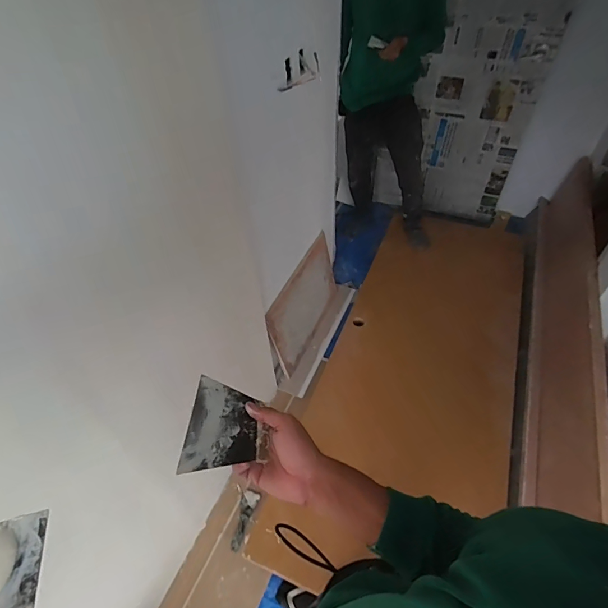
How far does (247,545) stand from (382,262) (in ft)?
4.95

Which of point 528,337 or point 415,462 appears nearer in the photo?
point 415,462

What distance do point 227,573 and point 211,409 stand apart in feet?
3.77

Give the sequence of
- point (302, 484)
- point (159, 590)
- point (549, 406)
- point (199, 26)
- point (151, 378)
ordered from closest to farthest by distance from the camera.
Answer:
point (302, 484), point (199, 26), point (151, 378), point (159, 590), point (549, 406)

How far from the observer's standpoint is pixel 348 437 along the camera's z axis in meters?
1.46

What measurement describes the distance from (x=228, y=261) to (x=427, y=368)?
38.12 inches

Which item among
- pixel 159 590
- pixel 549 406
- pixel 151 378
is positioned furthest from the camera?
pixel 549 406

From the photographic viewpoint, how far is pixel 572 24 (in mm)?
1888

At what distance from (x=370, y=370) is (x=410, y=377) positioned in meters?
0.16

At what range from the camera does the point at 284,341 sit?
5.530 ft

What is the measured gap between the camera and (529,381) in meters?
1.58

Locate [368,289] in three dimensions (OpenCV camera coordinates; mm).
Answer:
(359, -80, 2137)

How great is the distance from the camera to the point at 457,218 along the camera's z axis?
2.54 meters

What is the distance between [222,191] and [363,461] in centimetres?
107.9

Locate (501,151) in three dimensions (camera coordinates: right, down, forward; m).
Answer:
(1.099, -0.847, 2.127)

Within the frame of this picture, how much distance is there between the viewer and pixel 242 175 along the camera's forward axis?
0.98 m

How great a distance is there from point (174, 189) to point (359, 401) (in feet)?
3.39

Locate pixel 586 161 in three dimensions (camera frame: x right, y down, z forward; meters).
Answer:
(1.453, -0.734, 1.968)

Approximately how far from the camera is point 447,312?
192.9 cm

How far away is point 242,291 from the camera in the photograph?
1169 mm

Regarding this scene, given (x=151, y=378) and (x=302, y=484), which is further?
(x=151, y=378)

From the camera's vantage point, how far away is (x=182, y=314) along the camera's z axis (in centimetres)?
96.1

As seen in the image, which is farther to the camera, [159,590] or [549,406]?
[549,406]
